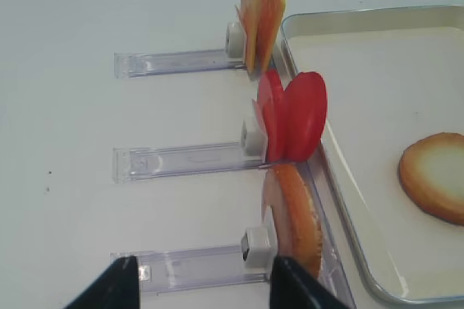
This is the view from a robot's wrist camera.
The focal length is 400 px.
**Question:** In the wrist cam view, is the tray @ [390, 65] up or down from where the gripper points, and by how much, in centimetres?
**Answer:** Target offset 2.0 cm up.

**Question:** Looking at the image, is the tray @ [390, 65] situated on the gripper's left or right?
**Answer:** Right, judging by the image.

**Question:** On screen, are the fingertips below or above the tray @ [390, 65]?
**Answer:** In the shot, the fingertips are below the tray @ [390, 65].

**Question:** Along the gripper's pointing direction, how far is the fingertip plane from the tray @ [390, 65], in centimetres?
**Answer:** 38.9 cm more.

